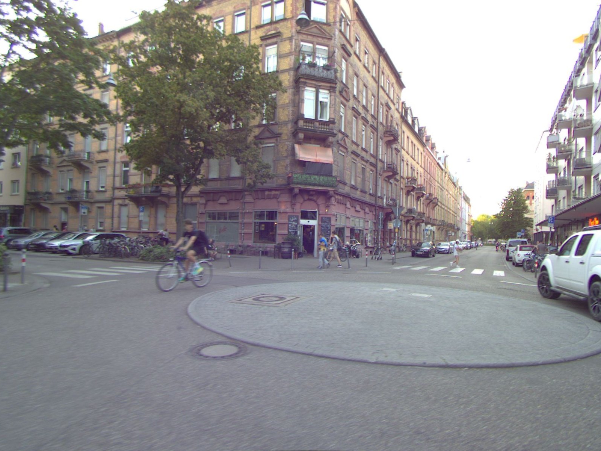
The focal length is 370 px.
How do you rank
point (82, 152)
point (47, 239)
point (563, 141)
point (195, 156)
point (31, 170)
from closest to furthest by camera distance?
point (195, 156)
point (47, 239)
point (563, 141)
point (82, 152)
point (31, 170)

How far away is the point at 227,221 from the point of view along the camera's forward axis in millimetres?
27006

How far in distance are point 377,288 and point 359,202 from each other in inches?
904

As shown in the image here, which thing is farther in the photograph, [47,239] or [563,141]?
[563,141]

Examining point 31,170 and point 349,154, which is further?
point 31,170

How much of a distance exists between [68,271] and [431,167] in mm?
61713

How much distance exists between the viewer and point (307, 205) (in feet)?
82.5

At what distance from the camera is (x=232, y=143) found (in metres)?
21.2

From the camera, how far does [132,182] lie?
30.5m

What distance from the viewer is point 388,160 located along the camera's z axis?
3967cm

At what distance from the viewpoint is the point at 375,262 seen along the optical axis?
821 inches

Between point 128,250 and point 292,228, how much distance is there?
34.2 feet

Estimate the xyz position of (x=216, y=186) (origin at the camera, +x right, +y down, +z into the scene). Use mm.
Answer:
(-6161, -2773, 27466)

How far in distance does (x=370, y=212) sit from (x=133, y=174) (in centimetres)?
2120

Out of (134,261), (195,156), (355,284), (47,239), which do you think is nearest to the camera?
(355,284)

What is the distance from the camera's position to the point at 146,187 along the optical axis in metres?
29.7

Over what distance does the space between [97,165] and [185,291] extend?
31079 mm

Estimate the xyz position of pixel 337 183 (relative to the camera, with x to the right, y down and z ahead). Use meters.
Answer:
(2.66, -2.91, 26.49)

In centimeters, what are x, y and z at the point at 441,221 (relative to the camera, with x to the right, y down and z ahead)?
(2752, -66, 7124)

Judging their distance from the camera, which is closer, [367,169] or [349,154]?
[349,154]

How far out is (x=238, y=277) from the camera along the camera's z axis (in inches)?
463

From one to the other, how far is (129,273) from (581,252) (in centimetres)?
1276

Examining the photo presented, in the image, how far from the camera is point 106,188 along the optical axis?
1328 inches
